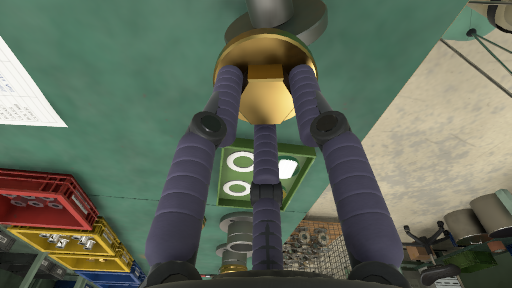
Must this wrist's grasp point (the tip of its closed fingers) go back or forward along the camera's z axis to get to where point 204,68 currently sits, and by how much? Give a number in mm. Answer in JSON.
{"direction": "forward", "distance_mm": 153}

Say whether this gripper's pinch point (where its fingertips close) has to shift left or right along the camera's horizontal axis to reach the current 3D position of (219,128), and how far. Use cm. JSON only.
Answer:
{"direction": "left", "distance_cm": 1.9}

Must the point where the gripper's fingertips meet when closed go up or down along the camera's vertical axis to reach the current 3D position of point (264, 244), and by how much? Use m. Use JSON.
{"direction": "down", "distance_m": 0.065}

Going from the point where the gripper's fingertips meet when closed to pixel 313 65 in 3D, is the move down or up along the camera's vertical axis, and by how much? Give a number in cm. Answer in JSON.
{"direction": "up", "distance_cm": 2.2}

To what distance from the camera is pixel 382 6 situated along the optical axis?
230 mm

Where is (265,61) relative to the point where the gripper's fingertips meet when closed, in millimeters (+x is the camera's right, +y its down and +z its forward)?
(0, -23, -2)

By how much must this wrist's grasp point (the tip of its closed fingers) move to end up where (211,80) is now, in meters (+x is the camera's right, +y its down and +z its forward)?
(-0.061, -0.058, 0.166)

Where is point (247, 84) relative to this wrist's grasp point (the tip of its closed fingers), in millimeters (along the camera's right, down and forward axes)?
(-10, -9, -9)

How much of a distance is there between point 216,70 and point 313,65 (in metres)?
0.053

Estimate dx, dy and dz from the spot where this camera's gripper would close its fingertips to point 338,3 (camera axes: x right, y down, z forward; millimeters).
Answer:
(75, -115, 100)

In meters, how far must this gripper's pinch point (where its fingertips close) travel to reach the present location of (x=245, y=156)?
0.278

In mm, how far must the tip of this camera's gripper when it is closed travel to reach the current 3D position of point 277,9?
93

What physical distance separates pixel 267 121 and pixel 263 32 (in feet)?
0.155

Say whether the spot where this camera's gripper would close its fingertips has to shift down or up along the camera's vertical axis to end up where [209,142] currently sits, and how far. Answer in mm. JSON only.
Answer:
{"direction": "down", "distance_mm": 21}

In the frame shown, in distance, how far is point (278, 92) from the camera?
0.401ft

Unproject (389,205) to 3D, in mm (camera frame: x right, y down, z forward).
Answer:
(1280, 590, 2253)

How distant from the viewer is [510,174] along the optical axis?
1854 millimetres

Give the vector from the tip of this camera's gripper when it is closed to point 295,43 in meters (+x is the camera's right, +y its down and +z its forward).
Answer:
(0.015, -0.030, -0.009)

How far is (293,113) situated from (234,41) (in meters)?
0.058

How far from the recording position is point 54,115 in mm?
336
